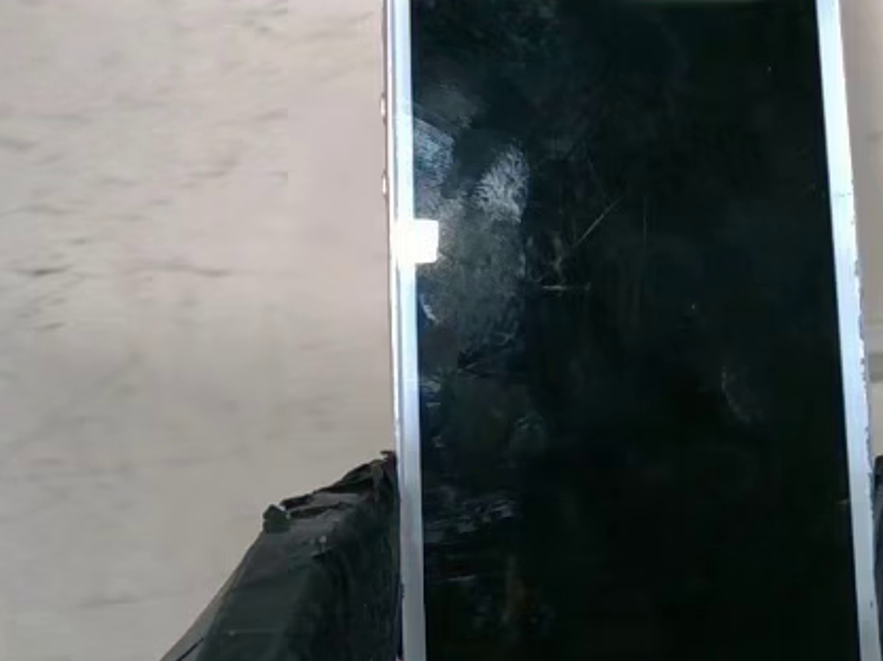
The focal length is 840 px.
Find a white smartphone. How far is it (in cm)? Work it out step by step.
Position in the image: (640, 626)
Opposite edges: (396, 392), (866, 379)
Apparent size = sqrt((866 - 396)**2 + (392 - 379)**2) = 470 px
Actual size ~ 5.3 cm
Depth = focal length * actual size / apparent size = 840 * 5.3 / 470 = 9.5 cm
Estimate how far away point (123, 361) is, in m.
0.115
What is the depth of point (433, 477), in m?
0.093
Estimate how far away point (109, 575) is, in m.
0.112
